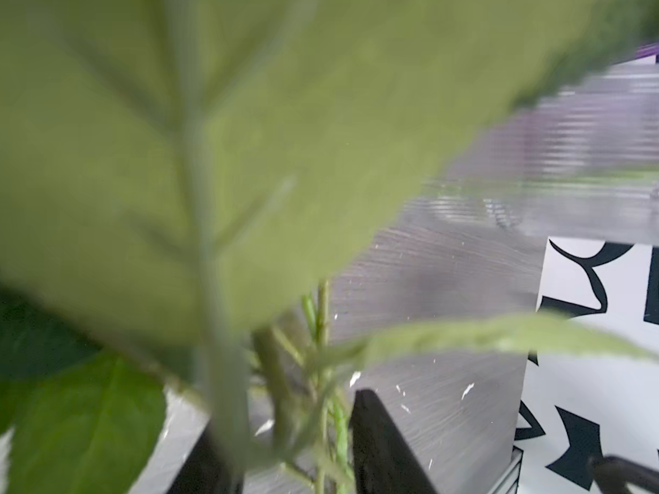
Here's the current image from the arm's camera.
> which is deeper the spot at pixel 561,404 or the spot at pixel 409,417
(A) the spot at pixel 409,417
(B) the spot at pixel 561,404
(B) the spot at pixel 561,404
> From the camera, how far is the spot at pixel 21,348?
(A) 4.9 inches
(B) 2.8 inches
(B) 2.8 inches
> how far away is the spot at pixel 513,432 from the camera in this shot
(A) 25.2 inches
(B) 17.1 inches
(C) 11.7 inches
(A) 25.2 inches
> Tell which is farther away: the spot at pixel 590,270 or the spot at pixel 408,396.
(A) the spot at pixel 590,270
(B) the spot at pixel 408,396
(A) the spot at pixel 590,270
> Report the depth value at the spot at pixel 605,297.
(A) 36.8 inches
(B) 25.7 inches
(B) 25.7 inches
